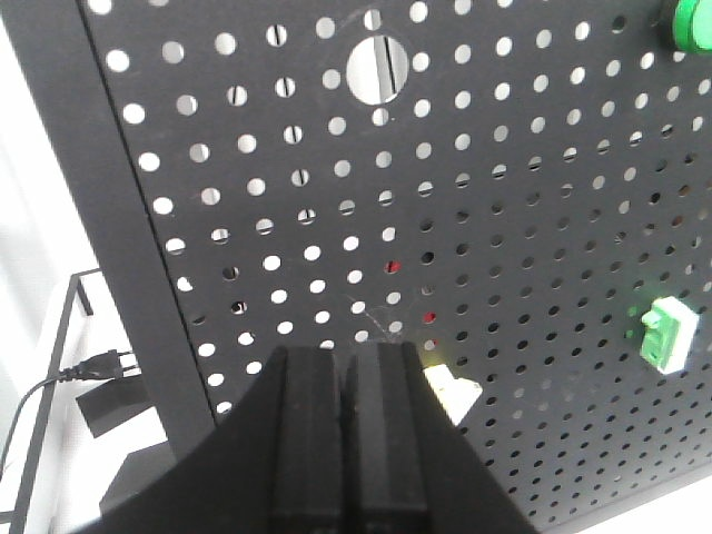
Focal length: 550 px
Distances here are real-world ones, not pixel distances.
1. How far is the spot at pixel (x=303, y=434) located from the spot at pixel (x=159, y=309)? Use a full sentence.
The estimated distance from the spot at pixel (x=159, y=309) to the spot at pixel (x=303, y=434) is 0.142 m.
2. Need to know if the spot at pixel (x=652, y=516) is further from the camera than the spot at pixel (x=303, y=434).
Yes
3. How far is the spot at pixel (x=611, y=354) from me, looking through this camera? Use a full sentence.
In this image, the depth of the spot at pixel (x=611, y=354) is roughly 0.290 m.
